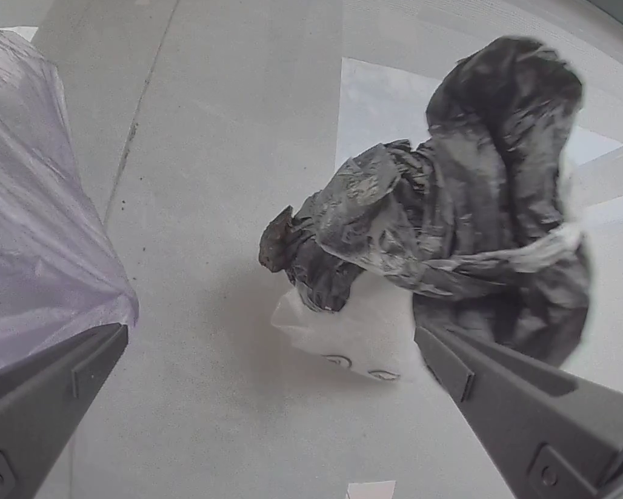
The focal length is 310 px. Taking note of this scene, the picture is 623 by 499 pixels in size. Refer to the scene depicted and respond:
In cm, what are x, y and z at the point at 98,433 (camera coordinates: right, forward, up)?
(-14.5, 18.8, -14.2)

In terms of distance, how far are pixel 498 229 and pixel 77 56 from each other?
0.326m

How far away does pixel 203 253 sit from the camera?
21.2cm

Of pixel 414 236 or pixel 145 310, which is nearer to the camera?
pixel 414 236

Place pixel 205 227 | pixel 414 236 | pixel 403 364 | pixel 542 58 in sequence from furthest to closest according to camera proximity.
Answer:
pixel 205 227
pixel 403 364
pixel 414 236
pixel 542 58

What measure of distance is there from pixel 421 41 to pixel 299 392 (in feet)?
1.055

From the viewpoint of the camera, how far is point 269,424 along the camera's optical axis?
0.212 meters

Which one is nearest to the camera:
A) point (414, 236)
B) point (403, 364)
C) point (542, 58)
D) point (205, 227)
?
point (542, 58)

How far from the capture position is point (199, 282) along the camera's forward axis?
210mm

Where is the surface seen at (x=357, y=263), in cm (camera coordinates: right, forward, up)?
(1.9, 13.0, -0.6)

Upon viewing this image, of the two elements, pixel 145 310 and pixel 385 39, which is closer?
pixel 145 310

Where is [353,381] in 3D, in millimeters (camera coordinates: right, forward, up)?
(30, 224, -94)

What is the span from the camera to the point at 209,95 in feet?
0.717

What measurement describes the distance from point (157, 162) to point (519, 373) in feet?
0.768

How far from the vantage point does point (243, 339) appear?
21.3 centimetres

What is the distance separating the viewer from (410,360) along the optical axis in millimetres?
172

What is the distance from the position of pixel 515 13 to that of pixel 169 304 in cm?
49.9

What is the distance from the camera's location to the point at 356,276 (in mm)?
137

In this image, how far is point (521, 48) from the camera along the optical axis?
7.1cm

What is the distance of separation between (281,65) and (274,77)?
14 millimetres

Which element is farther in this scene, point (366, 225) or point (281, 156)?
point (281, 156)

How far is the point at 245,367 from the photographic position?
0.212 metres

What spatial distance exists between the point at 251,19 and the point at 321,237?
226 mm
